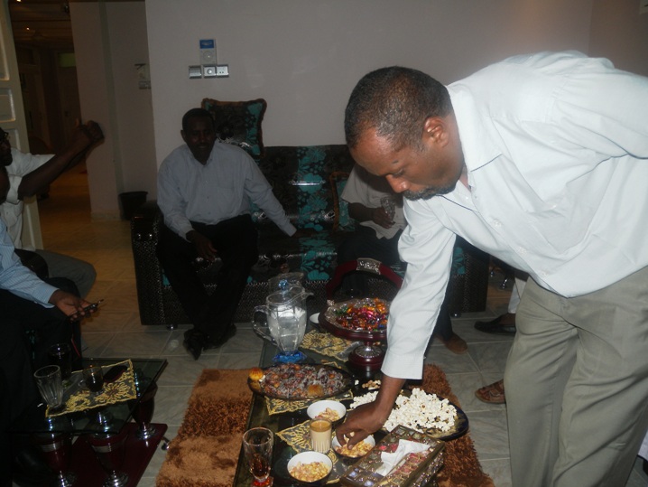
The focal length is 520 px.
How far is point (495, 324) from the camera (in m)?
2.844
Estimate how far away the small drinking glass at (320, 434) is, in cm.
133.1
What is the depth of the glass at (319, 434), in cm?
133.1
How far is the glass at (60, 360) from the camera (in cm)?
172.6
